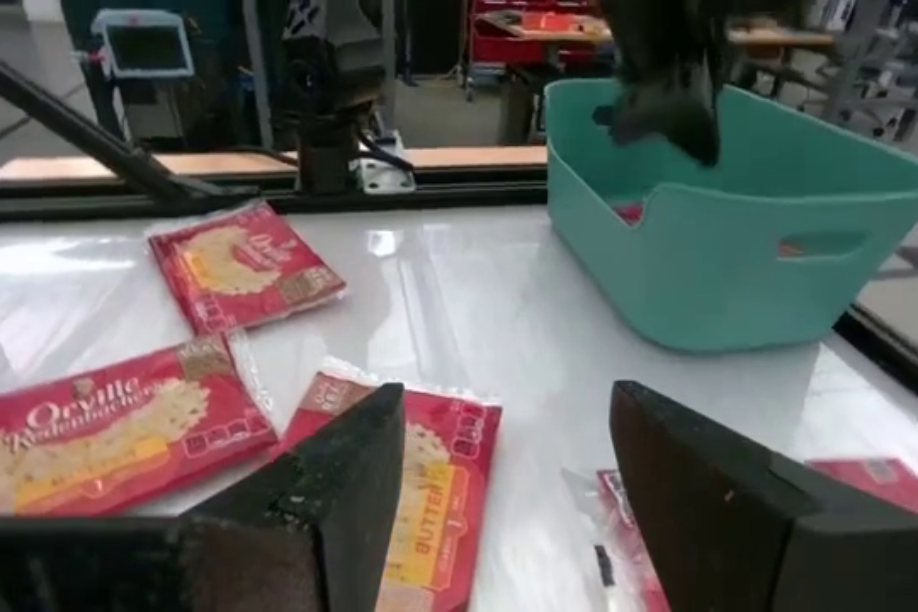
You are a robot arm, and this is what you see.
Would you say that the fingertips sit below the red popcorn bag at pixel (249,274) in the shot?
yes
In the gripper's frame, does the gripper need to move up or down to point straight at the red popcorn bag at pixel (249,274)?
down
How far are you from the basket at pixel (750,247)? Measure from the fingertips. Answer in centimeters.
around 25.4 centimeters
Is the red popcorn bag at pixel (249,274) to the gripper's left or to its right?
left
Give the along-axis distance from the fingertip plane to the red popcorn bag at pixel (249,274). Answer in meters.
around 0.288 meters
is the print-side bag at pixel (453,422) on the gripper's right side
no
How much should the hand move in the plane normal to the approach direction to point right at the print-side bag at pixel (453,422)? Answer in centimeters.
1.1 centimeters to the left and 10.3 centimeters down
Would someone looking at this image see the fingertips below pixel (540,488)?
no
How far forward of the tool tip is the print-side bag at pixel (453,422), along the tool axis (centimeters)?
around 15.6 centimeters
